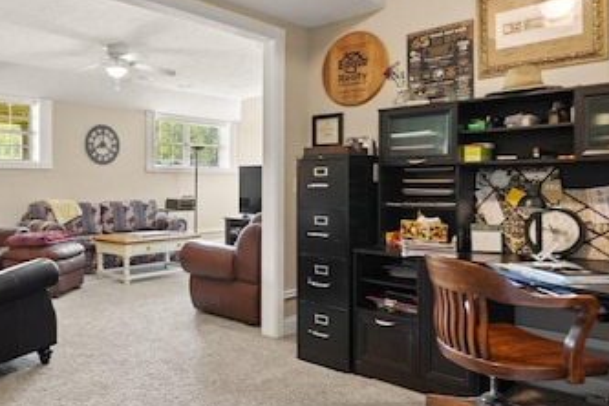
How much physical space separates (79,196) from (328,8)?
4.84m

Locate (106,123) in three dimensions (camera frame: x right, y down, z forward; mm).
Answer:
(-2974, -1195, 7128)

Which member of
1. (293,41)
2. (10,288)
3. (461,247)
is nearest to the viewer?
(10,288)

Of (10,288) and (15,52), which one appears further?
(15,52)

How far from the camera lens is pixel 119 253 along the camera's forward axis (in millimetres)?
5447

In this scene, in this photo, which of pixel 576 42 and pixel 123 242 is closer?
pixel 576 42

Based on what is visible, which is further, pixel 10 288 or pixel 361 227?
pixel 361 227

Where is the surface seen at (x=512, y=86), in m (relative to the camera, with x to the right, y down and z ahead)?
(1.07, -0.62, 2.95)

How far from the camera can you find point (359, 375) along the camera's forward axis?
319cm

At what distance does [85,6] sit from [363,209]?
2816 millimetres

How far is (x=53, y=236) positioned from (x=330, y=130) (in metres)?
3.35

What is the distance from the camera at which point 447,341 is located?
2292mm

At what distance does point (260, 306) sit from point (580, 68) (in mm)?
2602

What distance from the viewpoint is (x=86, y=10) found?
402cm

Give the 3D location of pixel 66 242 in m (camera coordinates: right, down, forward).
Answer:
(-2.66, 0.44, 5.24)

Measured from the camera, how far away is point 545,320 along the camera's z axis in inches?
127

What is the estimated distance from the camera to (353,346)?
10.6 ft

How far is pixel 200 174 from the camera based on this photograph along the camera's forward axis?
28.0 ft

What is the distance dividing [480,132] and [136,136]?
5793 millimetres

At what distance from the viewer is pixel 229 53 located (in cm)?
569

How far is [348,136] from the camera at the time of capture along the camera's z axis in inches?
151

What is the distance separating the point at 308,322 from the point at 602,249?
165cm

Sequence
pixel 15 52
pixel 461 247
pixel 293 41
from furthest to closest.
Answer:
pixel 15 52, pixel 293 41, pixel 461 247
